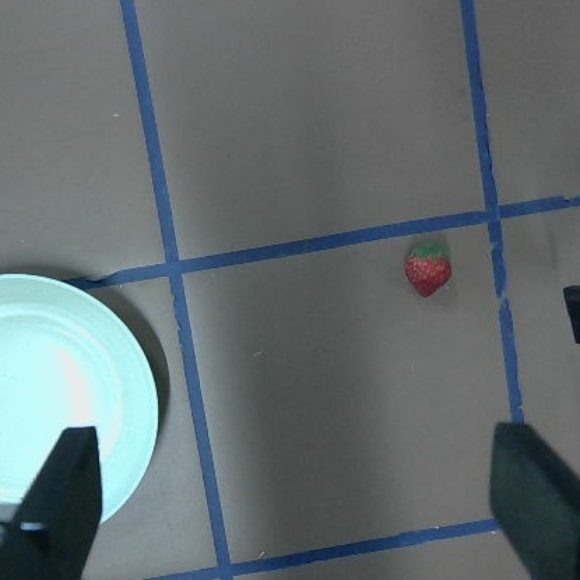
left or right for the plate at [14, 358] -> left
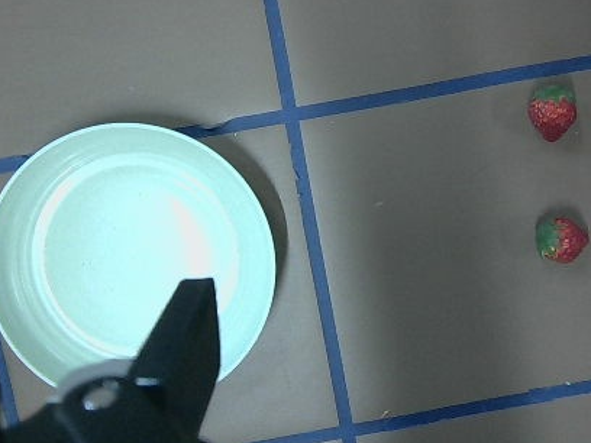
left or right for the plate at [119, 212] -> left
